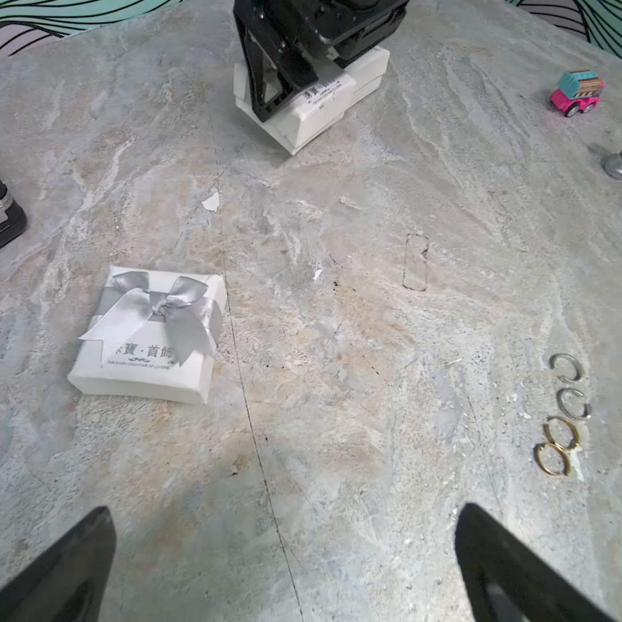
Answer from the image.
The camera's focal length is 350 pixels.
Which way the white lift-off lid box at (321, 104) moves to reach the pink-and-teal toy at (580, 85), left or right in the image: right.
Sliding the small box at (141, 372) over to the white lift-off lid box at (321, 104) would move it in the image in this vertical direction: up.
Left/right direction to push the small box at (141, 372) to the pink-and-teal toy at (580, 85): right.
toward the small box at (141, 372), the camera-relative depth direction for the white lift-off lid box at (321, 104): closer
In terms of distance from the viewer, the small box at (141, 372) is, compared with the pink-and-teal toy at (580, 85), closer.
Sliding the pink-and-teal toy at (580, 85) over to the small box at (141, 372) would move it in the image in this vertical direction: down.
